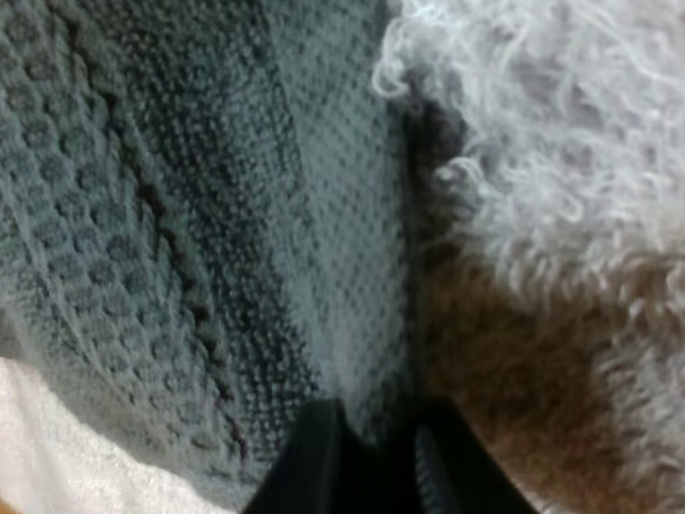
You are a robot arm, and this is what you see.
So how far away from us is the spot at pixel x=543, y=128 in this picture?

92 millimetres.

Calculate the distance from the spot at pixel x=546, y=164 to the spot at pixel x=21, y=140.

124 millimetres.

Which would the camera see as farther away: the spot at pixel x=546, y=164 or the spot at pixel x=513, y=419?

The spot at pixel x=513, y=419.

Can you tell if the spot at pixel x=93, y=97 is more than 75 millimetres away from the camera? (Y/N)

Y.

